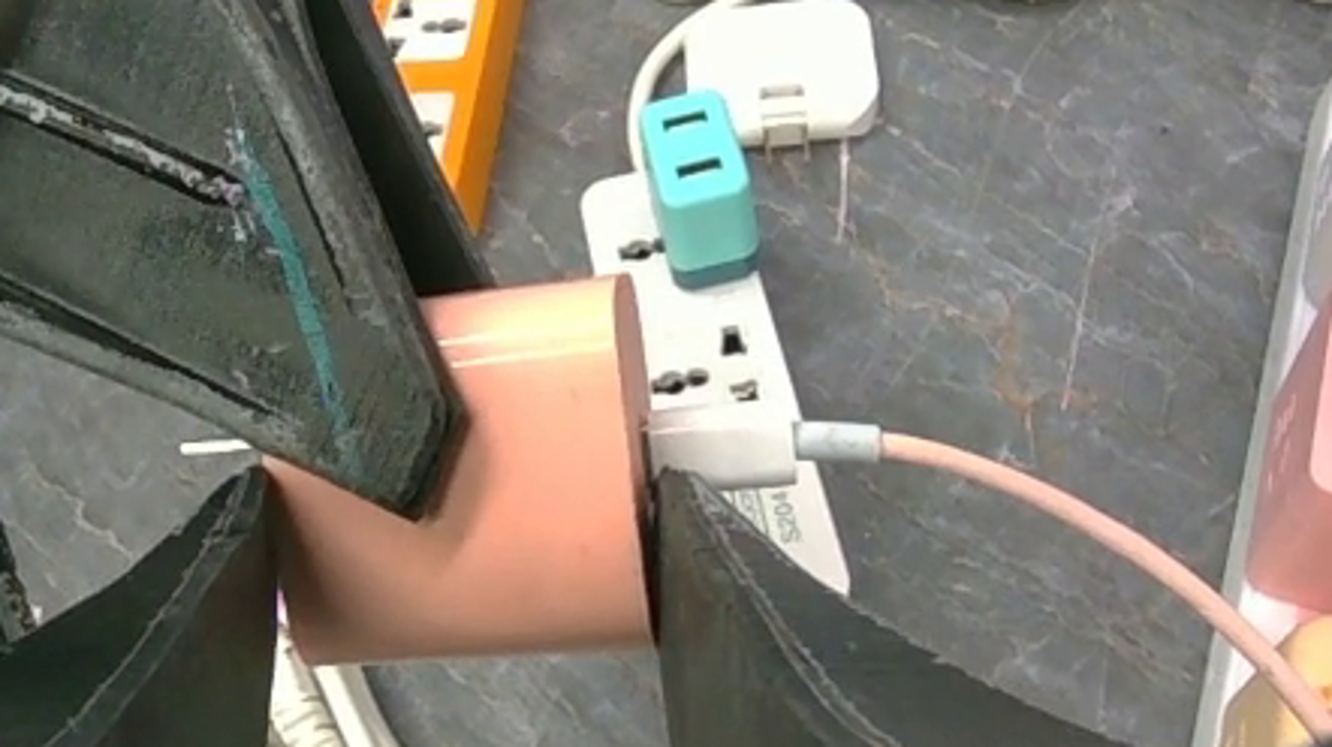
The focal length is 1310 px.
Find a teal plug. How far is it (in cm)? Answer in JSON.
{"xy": [688, 134], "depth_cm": 37.1}
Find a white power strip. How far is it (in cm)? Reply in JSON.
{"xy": [715, 359], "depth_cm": 38.3}
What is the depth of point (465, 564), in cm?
14.1
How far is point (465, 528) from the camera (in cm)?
14.1
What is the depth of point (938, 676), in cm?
8.8
